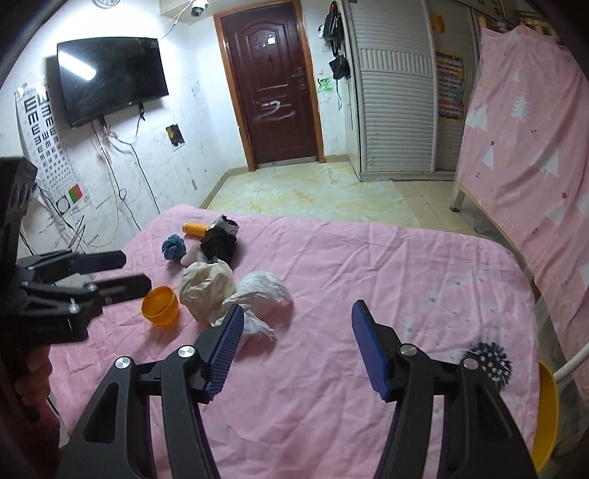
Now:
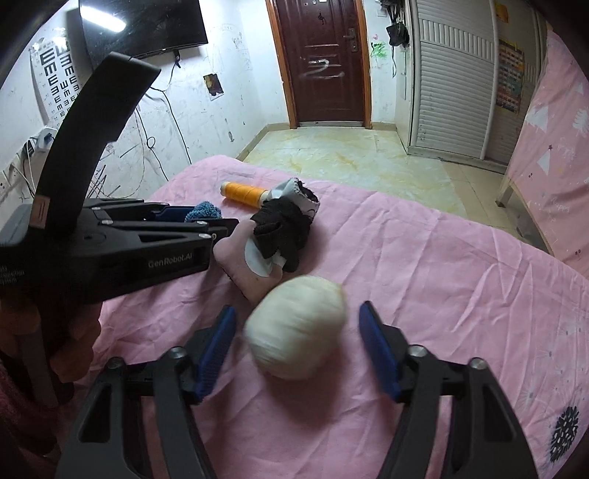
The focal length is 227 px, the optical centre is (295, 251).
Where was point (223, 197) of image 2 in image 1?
[184, 233]
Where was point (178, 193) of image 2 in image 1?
[153, 233]
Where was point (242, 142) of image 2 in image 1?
[205, 189]
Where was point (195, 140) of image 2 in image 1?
[162, 190]
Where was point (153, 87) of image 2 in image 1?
[121, 140]
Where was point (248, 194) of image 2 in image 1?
[199, 229]
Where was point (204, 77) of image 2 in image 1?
[167, 129]
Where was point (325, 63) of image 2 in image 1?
[276, 104]
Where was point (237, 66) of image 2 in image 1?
[196, 115]
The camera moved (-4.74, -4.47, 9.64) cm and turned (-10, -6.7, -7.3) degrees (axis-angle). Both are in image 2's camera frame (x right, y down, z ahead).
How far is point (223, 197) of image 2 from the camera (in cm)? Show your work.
Match in image 1: (184, 233)
Lens distortion: too large to triangulate
Estimated depth ≈ 22.0 cm
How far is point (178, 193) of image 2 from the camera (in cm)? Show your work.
Match in image 1: (153, 233)
Lens distortion: too large to triangulate
Estimated depth ≈ 24.4 cm
